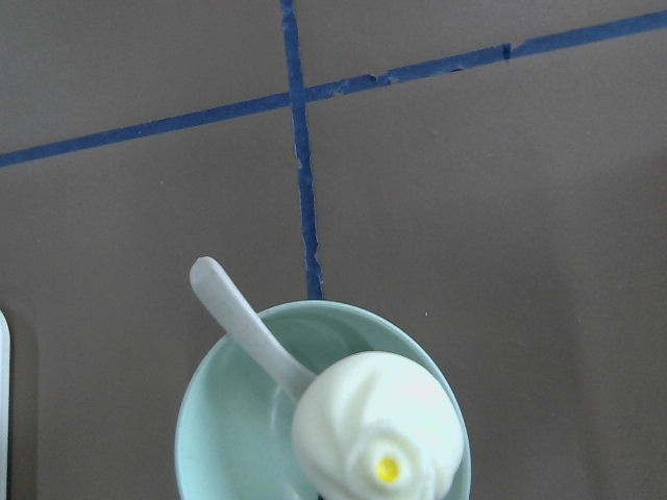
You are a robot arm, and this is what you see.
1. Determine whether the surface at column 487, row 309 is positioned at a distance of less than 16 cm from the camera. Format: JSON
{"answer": false}
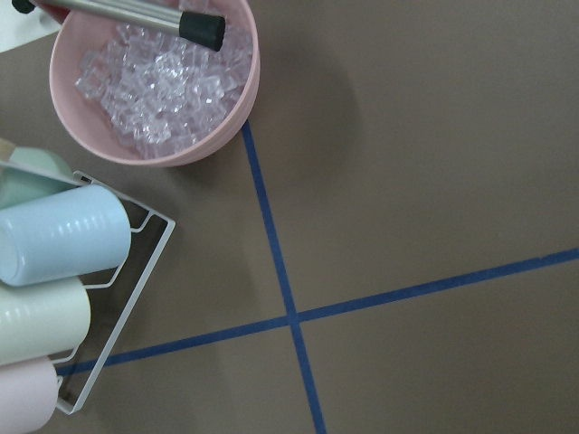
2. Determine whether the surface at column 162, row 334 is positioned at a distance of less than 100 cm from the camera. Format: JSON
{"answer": true}
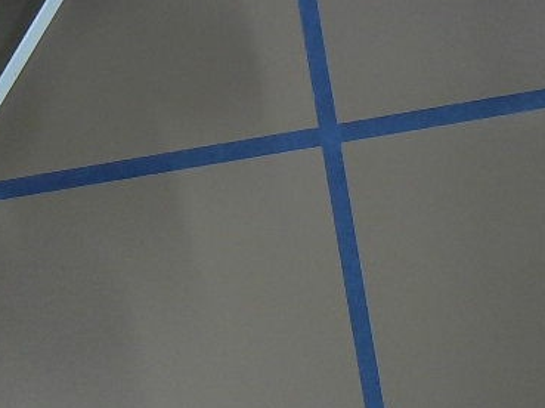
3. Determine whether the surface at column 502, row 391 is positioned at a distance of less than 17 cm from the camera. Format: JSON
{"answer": false}
